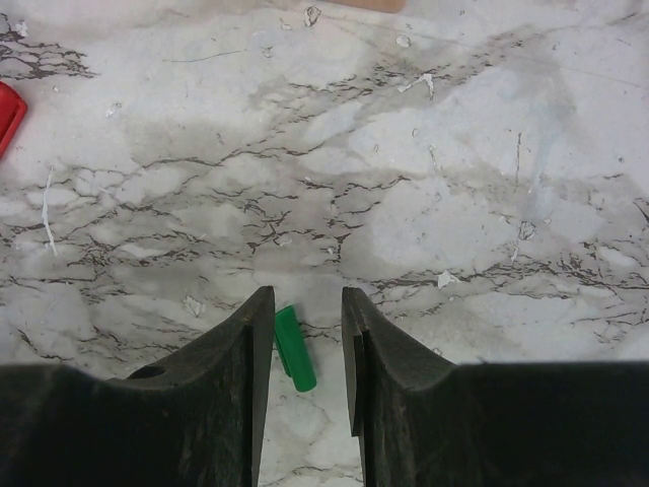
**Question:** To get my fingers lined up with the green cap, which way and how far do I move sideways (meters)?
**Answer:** left: 0.008

